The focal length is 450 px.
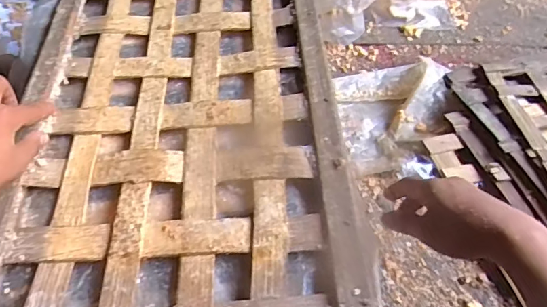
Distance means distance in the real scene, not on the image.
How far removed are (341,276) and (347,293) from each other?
14mm

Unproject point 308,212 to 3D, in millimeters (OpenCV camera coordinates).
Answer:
(31, 52, 413)

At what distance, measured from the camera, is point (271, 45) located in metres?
0.520

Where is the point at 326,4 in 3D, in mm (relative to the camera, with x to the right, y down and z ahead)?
(104, -298, 889)

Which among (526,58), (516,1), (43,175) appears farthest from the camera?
(516,1)

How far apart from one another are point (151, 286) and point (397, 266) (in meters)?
0.377

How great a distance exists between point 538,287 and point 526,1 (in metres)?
0.909

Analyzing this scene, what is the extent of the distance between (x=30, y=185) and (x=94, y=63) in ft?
0.519

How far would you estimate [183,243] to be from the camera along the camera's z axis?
0.389 m

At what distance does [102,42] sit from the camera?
53.1 cm

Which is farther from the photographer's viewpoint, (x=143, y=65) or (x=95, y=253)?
(x=143, y=65)

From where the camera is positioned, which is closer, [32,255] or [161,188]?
[32,255]

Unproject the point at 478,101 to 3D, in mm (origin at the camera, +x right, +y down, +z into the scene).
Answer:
(351, -89, 780)

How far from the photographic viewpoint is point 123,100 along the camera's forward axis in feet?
1.644

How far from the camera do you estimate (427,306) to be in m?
0.600

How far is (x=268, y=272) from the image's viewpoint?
371mm

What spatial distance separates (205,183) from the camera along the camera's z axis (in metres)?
0.422

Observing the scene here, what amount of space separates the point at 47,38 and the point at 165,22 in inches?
5.42

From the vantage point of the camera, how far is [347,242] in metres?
0.373

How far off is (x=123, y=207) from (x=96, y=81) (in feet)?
0.552

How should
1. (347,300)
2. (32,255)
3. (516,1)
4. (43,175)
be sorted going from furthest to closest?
1. (516,1)
2. (43,175)
3. (32,255)
4. (347,300)

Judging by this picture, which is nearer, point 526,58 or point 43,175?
point 43,175

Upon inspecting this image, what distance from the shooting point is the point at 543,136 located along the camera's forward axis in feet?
2.334
